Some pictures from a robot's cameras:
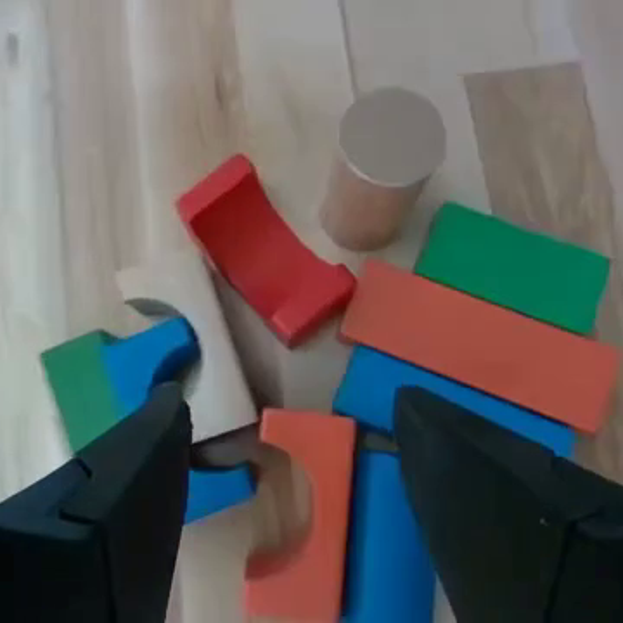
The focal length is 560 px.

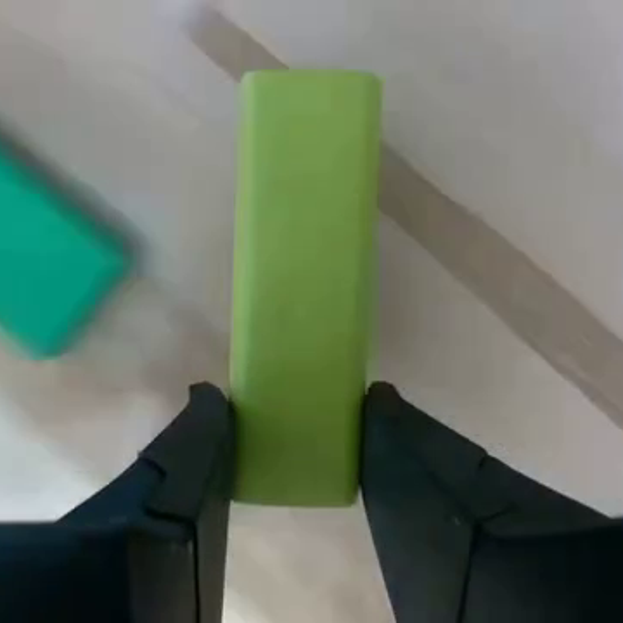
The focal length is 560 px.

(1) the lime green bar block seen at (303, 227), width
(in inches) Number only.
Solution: 1.0
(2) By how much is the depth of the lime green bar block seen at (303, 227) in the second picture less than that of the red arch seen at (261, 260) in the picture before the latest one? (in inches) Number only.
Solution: 4.2
